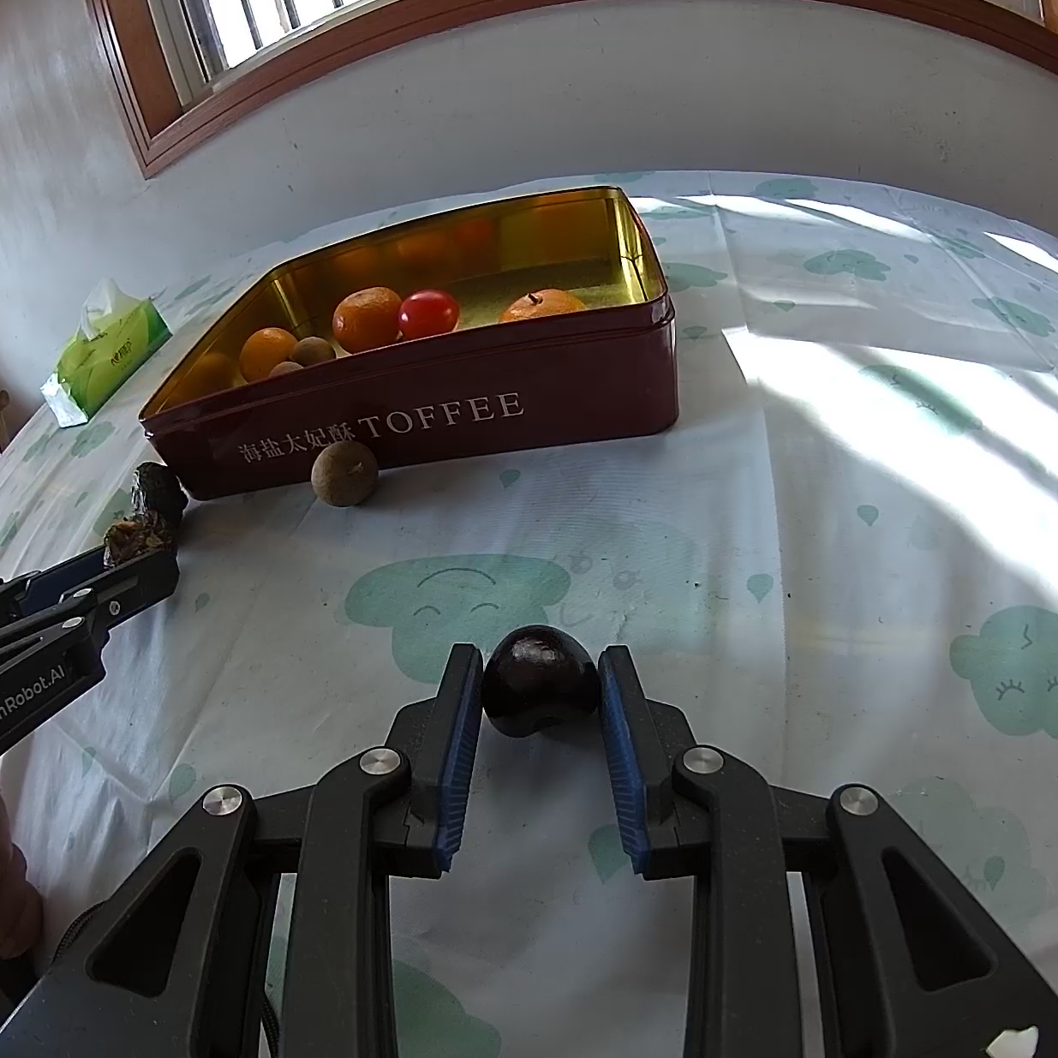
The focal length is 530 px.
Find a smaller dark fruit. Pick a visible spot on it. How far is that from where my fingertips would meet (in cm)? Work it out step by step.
Where the fingertips would meet: at (543, 672), depth ≈ 12.9 cm
Smaller dark fruit: at (540, 679), depth ≈ 11.1 cm
Ahead = object depth - fingertip depth = 11.1 - 12.9 = -1.8 cm
Right of the fingertips ≈ -0.1 cm
Down from the fingertips ≈ -0.3 cm
Straight-line distance = √(ahead² + right² + down²) = √((-1.8)² + (-0.1)² + (-0.3)²) = 1.8 cm
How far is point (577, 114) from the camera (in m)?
0.488
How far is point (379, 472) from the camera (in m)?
0.201
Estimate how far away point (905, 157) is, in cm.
39.4
